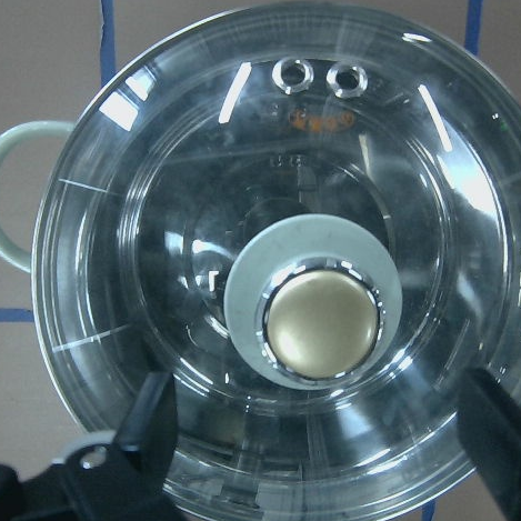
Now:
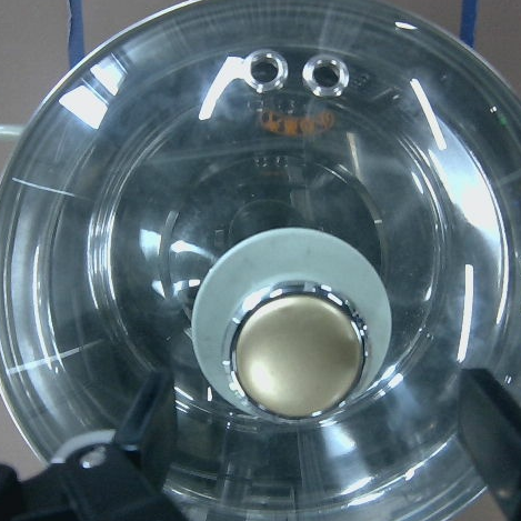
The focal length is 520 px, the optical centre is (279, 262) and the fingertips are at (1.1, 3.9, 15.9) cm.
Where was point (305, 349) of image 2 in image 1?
[328, 317]
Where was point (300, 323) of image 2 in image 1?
[324, 295]
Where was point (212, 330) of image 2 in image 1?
[243, 305]
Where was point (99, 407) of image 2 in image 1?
[128, 384]
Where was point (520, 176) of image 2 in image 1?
[520, 177]
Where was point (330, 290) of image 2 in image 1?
[350, 266]
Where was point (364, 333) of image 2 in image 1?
[380, 305]
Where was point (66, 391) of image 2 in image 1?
[102, 367]
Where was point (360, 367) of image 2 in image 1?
[376, 334]
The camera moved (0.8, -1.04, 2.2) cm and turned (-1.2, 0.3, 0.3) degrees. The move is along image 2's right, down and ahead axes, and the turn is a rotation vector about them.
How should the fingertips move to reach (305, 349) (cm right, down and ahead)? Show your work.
Same point in image 1: (328, 317)
Lens distortion: small
Corrected for the turn = (328, 317) rotated by (1.2, -0.3, -0.3) degrees = (325, 306)
Shift in y = 306 − 349 = -43 px
Pixels from centre = 306 − 262 = 44 px
Depth = (focal length × move down − pixels from centre × move ahead) ÷ shift = (520 × (-1.04) − 44 × 2.2) ÷ (-43) = (-540.8 − 96.8) ÷ (-43) = -637.6 ÷ (-43) = 14.8 cm
Right of the camera = (x − centre x) × depth ÷ focal length = (305 − 279) × 14.8 ÷ 520 = 0.7 cm
Down from the camera = (y − centre y) × depth ÷ focal length = (349 − 262) × 14.8 ÷ 520 = 2.5 cm
From the fingertips = (right, down, depth) − fingertips = (0.7, 2.5, 14.8) − (1.1, 3.9, 15.9) = (-0.4, -1.4, -1.1) cm
Would the fingertips close on that exact spot? maybe
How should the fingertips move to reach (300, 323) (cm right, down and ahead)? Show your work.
Same point in image 1: (324, 295)
Lens distortion: small
Corrected for the turn = (324, 295) rotated by (1.2, -0.3, -0.3) degrees = (321, 284)
Shift in y = 284 − 323 = -39 px
Pixels from centre = 284 − 262 = 22 px
Depth = (focal length × move down − pixels from centre × move ahead) ÷ shift = (520 × (-1.04) − 22 × 2.2) ÷ (-39) = (-540.8 − 48.4) ÷ (-39) = -589.2 ÷ (-39) = 15.1 cm
Right of the camera = (x − centre x) × depth ÷ focal length = (300 − 279) × 15.1 ÷ 520 = 0.6 cm
Down from the camera = (y − centre y) × depth ÷ focal length = (323 − 262) × 15.1 ÷ 520 = 1.8 cm
From the fingertips = (right, down, depth) − fingertips = (0.6, 1.8, 15.1) − (1.1, 3.9, 15.9) = (-0.5, -2.1, -0.8) cm
Would the fingertips close on that exact spot? no
